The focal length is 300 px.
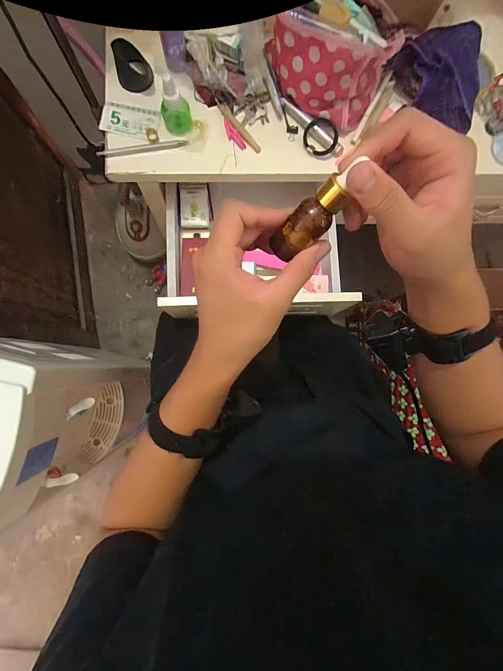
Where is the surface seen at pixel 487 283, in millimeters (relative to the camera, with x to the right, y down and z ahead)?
(667, -148, 851)

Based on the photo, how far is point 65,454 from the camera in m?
0.661

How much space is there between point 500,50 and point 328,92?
1.213ft

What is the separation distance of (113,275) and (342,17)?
104.2cm

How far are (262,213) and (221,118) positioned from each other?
38.6 cm

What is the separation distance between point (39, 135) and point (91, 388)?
33.06 inches

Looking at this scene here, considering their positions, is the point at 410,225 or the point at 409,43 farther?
the point at 409,43

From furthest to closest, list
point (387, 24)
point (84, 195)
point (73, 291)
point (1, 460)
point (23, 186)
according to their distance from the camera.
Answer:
1. point (84, 195)
2. point (73, 291)
3. point (23, 186)
4. point (387, 24)
5. point (1, 460)

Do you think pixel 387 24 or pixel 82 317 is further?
pixel 82 317

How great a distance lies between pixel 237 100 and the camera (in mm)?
485

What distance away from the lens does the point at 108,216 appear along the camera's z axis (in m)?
1.251

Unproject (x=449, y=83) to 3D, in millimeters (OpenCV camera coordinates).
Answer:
(303, -385, 461)

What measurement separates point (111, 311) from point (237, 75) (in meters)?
0.943

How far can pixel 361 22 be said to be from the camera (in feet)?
1.394

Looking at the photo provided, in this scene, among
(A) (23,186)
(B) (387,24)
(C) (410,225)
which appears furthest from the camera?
(A) (23,186)

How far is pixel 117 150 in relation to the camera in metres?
0.472

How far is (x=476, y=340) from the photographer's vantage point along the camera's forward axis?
26.9cm

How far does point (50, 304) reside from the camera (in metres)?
0.912

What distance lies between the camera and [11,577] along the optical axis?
111.8cm

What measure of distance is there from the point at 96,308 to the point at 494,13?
1301 millimetres

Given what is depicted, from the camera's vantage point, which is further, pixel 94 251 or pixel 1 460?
pixel 94 251

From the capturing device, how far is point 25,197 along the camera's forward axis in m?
0.884

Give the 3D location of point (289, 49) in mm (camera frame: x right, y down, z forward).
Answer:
(54, -402, 424)
